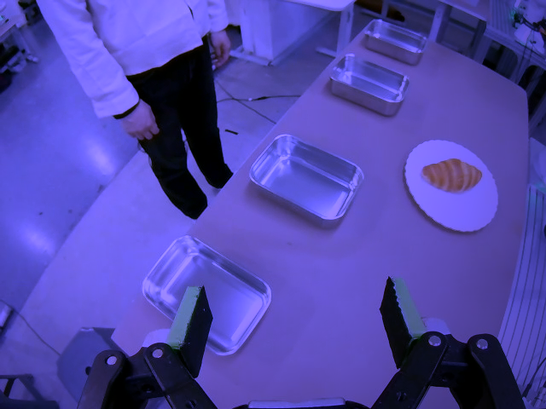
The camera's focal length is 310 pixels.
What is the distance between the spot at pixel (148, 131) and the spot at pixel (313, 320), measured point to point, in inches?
25.5 in
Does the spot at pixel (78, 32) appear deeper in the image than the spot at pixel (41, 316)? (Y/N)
N
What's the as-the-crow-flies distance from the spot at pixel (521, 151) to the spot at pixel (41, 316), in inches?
88.6 in
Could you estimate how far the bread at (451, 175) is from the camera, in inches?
21.5 in
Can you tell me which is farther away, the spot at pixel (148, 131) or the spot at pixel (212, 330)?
The spot at pixel (148, 131)
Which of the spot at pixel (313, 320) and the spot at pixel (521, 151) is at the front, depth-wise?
The spot at pixel (313, 320)
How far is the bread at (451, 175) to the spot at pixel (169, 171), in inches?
38.5 in
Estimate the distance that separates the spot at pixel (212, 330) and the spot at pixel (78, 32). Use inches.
26.0 in
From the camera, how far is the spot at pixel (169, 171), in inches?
45.5 in
